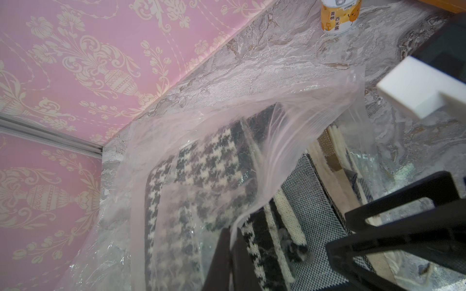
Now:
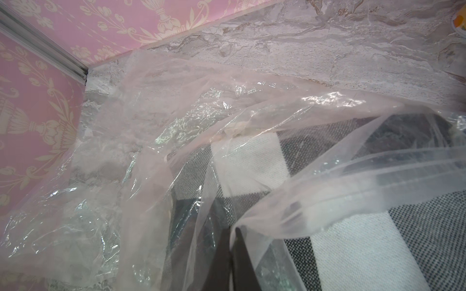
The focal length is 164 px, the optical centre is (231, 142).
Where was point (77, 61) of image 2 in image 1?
[95, 145]
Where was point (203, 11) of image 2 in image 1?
[164, 82]
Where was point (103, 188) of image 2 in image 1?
[119, 228]
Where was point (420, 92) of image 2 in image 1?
[308, 84]
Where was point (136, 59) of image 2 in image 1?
[129, 129]
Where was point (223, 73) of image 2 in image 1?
[183, 119]
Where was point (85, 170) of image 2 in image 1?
[107, 219]
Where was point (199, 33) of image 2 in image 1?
[165, 97]
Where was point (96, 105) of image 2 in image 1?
[109, 171]
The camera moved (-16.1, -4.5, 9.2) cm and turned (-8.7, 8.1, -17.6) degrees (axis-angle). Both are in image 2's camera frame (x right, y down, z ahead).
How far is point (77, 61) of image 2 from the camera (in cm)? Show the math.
In image 1: (95, 145)
Lens distortion: small, but non-square pixels can throw off triangulation
Depth ≈ 49.6 cm
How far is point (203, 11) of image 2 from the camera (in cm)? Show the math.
In image 1: (164, 82)
Lens distortion: small, but non-square pixels can throw off triangulation
Depth ≈ 42.9 cm
